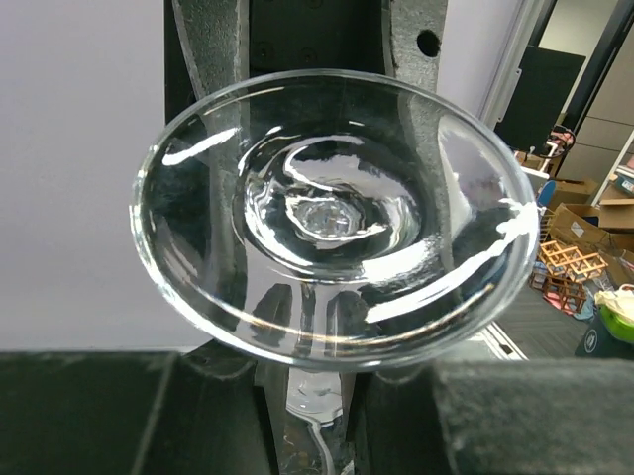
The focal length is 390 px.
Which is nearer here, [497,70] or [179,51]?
[179,51]

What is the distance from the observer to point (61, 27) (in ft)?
1.793

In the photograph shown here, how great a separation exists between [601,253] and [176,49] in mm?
3695

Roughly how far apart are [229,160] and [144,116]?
628 millimetres

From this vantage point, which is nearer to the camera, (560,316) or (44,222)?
(44,222)

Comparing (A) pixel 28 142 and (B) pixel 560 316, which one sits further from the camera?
(B) pixel 560 316

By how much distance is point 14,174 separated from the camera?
624 mm

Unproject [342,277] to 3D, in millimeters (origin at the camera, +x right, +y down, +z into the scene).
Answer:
(5, 7, 77)

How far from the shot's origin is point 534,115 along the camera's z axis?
848mm

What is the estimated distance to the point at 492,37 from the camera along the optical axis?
688 mm

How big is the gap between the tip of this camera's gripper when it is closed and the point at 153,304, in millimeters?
746

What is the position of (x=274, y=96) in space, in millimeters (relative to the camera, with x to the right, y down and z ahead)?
(-11, -36, 96)

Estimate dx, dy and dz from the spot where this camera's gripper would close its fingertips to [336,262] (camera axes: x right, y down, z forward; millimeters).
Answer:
(6, -15, -71)

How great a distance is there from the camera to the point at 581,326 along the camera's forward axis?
8.707ft

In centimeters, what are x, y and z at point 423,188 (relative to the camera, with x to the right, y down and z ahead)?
(2.4, -1.2, 8.9)

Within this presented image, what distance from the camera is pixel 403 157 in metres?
0.092

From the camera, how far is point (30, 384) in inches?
1.29

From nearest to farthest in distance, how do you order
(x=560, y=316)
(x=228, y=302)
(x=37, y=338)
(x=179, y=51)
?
(x=228, y=302)
(x=179, y=51)
(x=37, y=338)
(x=560, y=316)

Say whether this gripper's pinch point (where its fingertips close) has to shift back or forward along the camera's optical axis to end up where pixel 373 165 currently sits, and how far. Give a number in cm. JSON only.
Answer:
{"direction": "back", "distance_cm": 5.7}

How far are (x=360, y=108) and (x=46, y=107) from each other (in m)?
0.677

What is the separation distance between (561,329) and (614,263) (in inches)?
33.42

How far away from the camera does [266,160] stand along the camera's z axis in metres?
0.091

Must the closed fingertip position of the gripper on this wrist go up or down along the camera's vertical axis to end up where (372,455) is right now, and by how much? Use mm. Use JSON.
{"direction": "down", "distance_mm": 20}

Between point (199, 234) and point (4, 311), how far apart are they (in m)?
0.883

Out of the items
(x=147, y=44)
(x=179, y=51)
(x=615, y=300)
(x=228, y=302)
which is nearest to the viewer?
(x=228, y=302)

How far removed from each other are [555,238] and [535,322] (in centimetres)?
107.9

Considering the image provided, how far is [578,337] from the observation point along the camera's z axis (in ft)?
8.237
